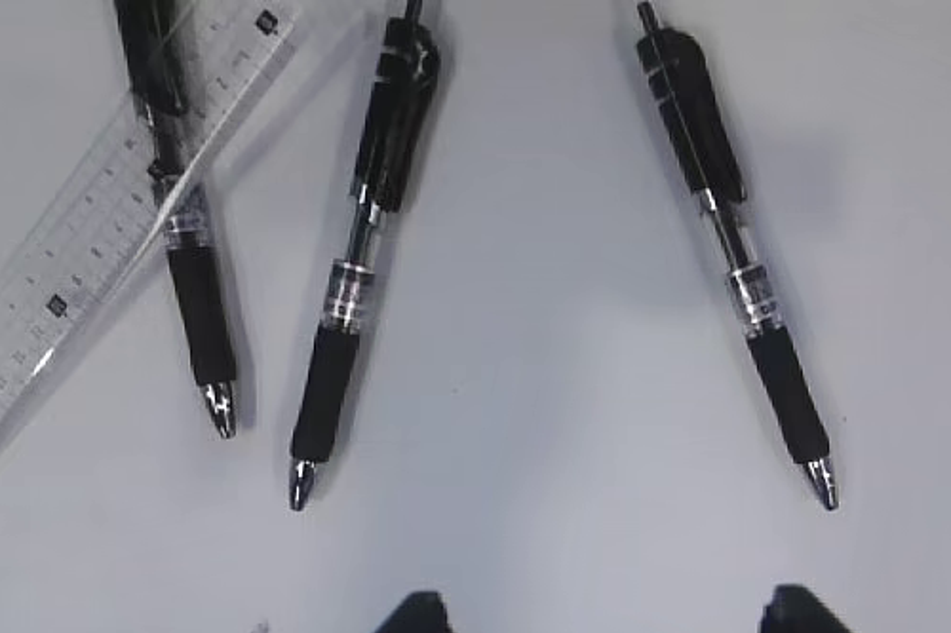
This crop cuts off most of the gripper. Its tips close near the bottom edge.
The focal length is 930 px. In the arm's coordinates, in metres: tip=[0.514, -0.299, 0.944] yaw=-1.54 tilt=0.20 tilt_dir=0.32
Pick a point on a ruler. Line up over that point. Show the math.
Ruler: pixel (101, 219)
Going straight down, the gripper lands at: (618, 387)
Error right in the image ~ -0.144 m
Error up in the image ~ 0.047 m
Image right, in the arm's axes = (cos(yaw), sin(yaw)) = (cos(-1.54), sin(-1.54)) = (0.031, -1.000)
Image up, in the arm's axes = (-sin(yaw), cos(yaw)) = (1.000, 0.031)
Move = error right * image right + error up * image up = -0.144 * (0.031, -1.000) + 0.047 * (1.000, 0.031) = (0.043, 0.145) m
Target = tip + move = (0.514, -0.299) + (0.043, 0.145) = (0.557, -0.154) m
Length of the move = sqrt(0.043**2 + 0.145**2) = 0.151 m
Lined up before moving (within 0.02 m)? 0.151 >= 0.02, so no
